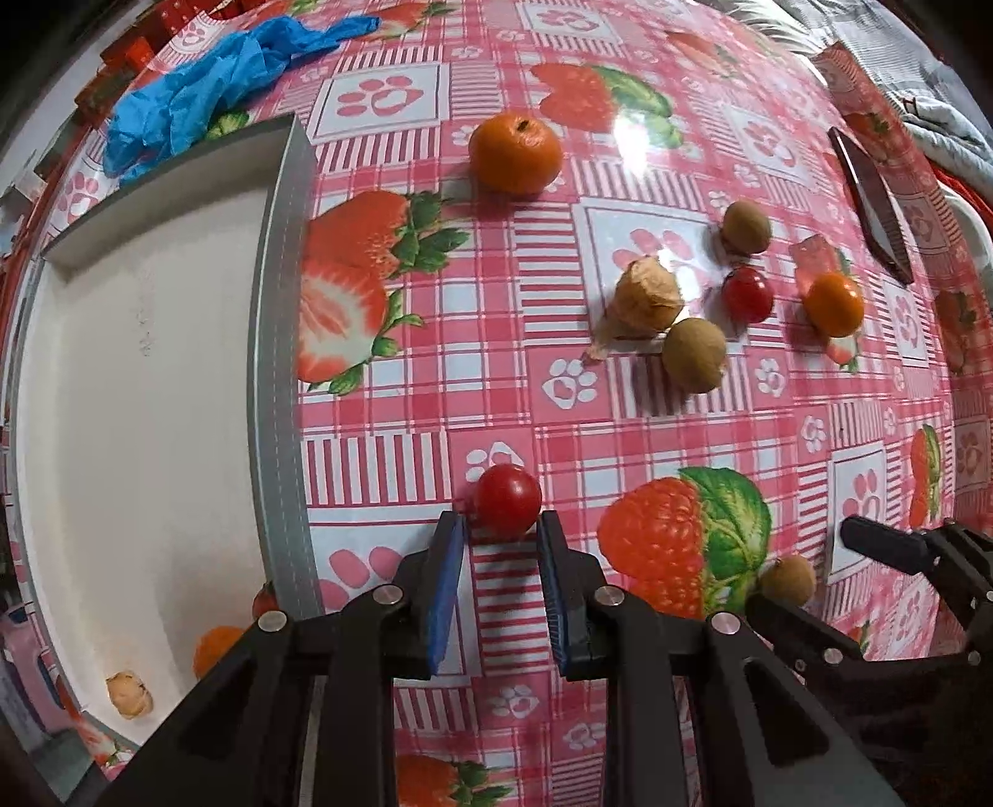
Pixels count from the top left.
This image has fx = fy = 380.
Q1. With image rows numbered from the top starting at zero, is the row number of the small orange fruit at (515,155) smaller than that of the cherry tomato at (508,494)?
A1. yes

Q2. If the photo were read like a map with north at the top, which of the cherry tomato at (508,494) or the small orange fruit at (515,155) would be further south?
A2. the cherry tomato

